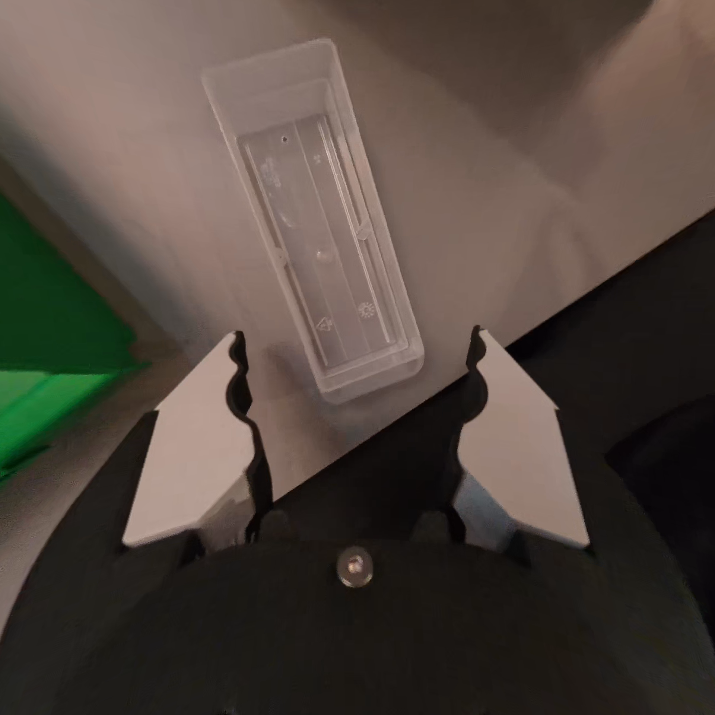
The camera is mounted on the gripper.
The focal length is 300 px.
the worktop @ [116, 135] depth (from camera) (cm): 14.8
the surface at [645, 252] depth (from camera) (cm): 20.7
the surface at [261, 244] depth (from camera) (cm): 16.7
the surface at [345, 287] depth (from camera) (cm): 17.8
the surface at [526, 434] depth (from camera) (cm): 7.7
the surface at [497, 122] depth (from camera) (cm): 17.8
